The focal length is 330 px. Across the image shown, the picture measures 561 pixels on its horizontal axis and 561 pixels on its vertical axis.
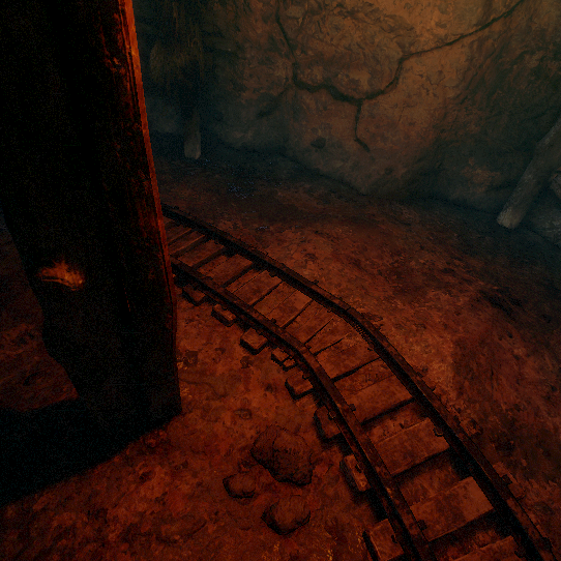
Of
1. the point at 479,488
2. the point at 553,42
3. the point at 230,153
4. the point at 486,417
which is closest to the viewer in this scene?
the point at 479,488

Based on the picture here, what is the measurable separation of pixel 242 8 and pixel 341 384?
5292mm

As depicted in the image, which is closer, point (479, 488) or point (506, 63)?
point (479, 488)

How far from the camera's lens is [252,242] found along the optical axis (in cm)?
426

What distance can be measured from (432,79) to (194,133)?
12.4 ft

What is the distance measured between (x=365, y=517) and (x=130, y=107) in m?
2.56

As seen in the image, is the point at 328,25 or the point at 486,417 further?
the point at 328,25

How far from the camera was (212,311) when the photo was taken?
315 centimetres

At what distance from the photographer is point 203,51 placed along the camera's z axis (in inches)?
193

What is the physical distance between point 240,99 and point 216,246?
11.1 ft

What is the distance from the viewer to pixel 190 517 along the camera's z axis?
6.49 ft

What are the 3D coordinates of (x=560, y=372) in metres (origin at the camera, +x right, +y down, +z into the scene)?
(2.76, 0.90, 3.21)

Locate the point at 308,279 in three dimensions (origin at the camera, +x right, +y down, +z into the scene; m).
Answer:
(0.31, -0.01, 3.60)

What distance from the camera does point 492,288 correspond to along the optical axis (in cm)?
396

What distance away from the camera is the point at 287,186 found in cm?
555

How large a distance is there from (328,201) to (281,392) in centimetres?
357

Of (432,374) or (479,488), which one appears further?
(432,374)

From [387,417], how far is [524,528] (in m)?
1.00

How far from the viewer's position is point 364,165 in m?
5.54

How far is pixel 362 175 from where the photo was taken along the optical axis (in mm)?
5603

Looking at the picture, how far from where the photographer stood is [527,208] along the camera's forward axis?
5.27 meters

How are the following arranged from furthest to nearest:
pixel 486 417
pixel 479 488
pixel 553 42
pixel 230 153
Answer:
1. pixel 230 153
2. pixel 553 42
3. pixel 486 417
4. pixel 479 488

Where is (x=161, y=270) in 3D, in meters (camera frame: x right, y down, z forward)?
(-0.54, -0.04, 1.52)
